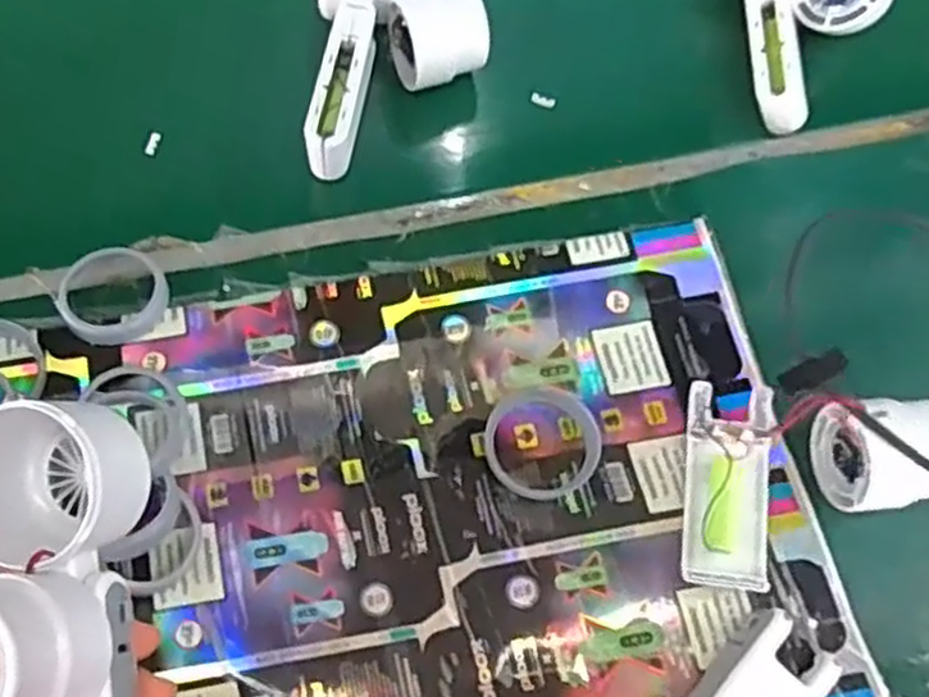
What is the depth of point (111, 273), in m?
0.48
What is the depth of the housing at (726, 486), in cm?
44.4
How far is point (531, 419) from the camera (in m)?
0.46
